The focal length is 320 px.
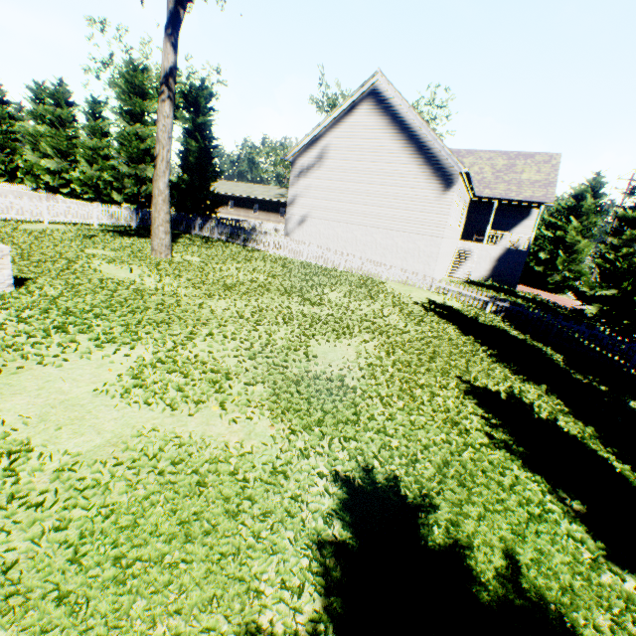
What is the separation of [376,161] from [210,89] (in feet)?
57.6

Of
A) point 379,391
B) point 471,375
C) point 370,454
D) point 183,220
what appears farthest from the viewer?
point 183,220

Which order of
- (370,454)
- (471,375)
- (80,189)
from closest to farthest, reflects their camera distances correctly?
(370,454), (471,375), (80,189)

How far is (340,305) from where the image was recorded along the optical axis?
421 inches

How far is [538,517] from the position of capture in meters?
4.24

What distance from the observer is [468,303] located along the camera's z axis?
1516cm

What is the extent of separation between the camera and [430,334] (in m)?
10.2

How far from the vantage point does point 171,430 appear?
408 centimetres

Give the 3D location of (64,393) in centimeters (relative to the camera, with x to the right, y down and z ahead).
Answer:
(-347, 102, 434)

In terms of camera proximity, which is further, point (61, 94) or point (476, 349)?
point (61, 94)

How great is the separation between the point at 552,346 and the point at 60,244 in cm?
2061

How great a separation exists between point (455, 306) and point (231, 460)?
532 inches

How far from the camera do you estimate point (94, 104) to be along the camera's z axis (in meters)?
30.4

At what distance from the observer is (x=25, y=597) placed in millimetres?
2328

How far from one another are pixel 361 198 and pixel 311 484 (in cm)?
1778

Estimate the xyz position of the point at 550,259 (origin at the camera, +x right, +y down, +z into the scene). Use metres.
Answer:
(24.35, -6.10, 33.38)

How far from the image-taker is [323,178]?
776 inches

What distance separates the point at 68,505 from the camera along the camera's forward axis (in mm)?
2910

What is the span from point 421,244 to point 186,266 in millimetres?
12388

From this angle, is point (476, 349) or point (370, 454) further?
point (476, 349)

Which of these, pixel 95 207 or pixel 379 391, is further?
pixel 95 207

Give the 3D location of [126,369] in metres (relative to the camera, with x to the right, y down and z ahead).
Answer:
(-3.09, 0.83, 5.14)

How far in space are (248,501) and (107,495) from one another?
4.58 feet
